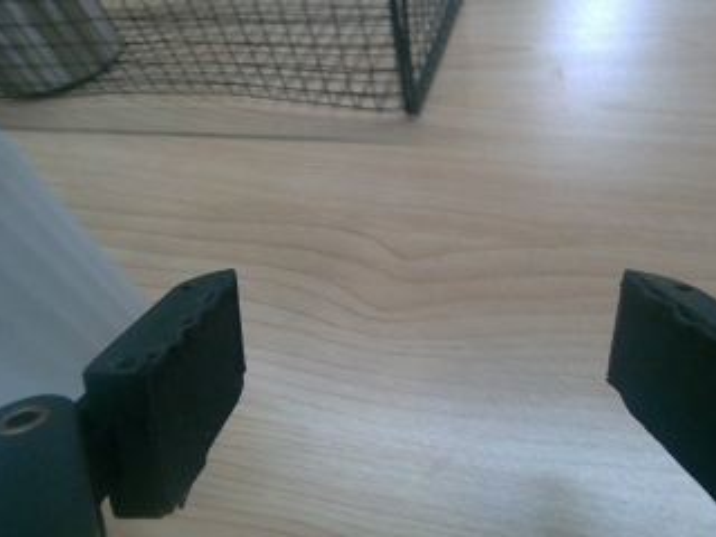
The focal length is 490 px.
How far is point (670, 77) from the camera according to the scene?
0.760ft

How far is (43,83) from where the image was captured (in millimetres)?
333

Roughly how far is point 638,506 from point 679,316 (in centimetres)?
8.1

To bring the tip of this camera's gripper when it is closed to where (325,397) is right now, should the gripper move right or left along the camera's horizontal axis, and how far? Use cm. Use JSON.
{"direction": "left", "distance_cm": 2.6}

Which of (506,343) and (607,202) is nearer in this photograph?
(506,343)

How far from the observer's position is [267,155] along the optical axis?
0.828 ft

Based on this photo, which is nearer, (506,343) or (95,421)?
(95,421)

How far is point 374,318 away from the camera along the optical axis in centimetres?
17.9

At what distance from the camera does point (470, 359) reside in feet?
0.53

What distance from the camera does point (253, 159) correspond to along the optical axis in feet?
0.83

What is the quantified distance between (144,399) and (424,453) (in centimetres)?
10.3

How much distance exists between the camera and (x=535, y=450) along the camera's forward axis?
0.459ft

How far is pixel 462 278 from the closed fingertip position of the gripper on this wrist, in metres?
0.07

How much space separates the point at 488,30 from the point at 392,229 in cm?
16.7

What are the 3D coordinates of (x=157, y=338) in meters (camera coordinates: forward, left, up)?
(0.070, 0.028, -0.010)

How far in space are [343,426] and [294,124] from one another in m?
0.17

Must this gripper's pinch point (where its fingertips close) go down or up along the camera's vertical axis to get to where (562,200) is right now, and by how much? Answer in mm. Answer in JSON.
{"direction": "up", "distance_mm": 37}

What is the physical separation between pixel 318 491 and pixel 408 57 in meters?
0.18

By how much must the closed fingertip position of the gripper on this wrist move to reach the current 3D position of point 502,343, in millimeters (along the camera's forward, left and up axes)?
(51, -34, -17)

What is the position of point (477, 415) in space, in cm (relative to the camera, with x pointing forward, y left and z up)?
(15.0, -3.8, -4.6)

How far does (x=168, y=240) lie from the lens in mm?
227

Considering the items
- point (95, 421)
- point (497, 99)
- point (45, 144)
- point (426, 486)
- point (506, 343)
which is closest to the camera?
point (95, 421)

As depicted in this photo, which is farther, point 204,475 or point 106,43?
point 106,43

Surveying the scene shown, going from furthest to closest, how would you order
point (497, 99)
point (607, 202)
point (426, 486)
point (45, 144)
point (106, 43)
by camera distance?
point (106, 43), point (45, 144), point (497, 99), point (607, 202), point (426, 486)

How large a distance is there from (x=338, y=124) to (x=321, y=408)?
0.513ft

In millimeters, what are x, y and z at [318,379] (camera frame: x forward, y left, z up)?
(168, 13, -38)

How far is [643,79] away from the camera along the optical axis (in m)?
0.23
